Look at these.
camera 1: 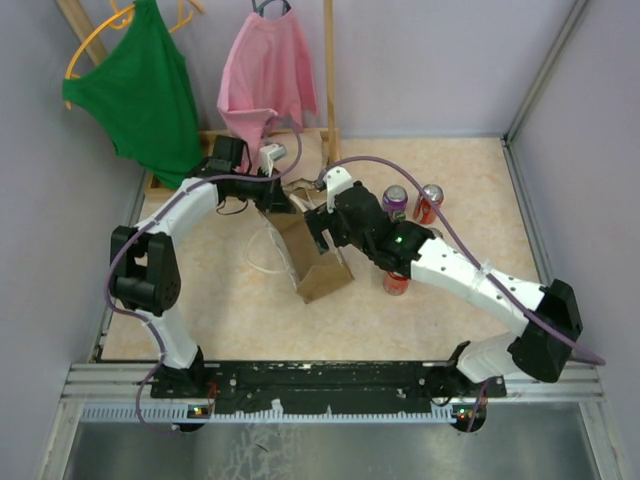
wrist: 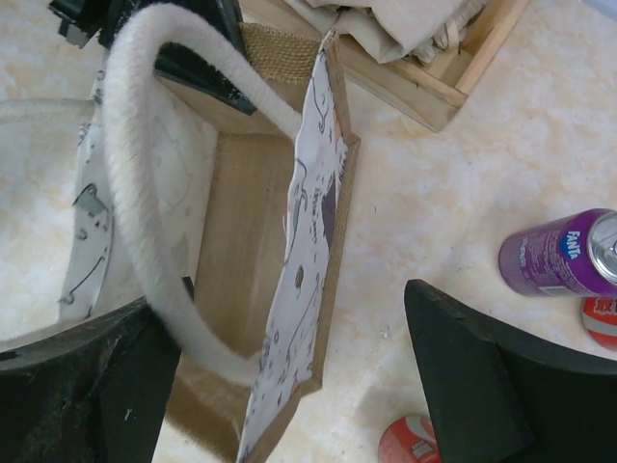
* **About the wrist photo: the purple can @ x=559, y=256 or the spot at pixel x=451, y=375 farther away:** the purple can @ x=559, y=256
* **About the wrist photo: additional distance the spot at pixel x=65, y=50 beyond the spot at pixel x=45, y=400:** 12.8 in
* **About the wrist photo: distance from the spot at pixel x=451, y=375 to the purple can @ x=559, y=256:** 8.8 in
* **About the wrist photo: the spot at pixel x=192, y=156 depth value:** 11.9 in
